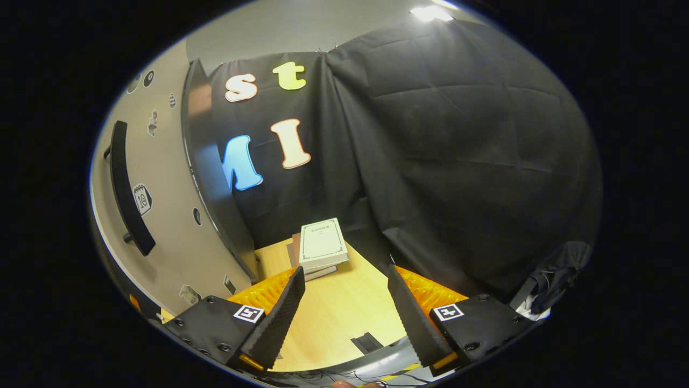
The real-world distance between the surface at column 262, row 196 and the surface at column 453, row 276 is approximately 111.6 cm.
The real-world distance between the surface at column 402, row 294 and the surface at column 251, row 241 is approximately 71.8 cm.
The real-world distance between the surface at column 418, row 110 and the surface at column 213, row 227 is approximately 87.8 cm.
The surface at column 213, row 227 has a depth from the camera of 34.1 cm.
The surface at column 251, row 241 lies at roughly 64.5 cm from the camera.
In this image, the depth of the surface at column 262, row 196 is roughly 83.1 cm.
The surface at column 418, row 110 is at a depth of 60.4 cm.
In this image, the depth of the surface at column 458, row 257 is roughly 65.6 cm.
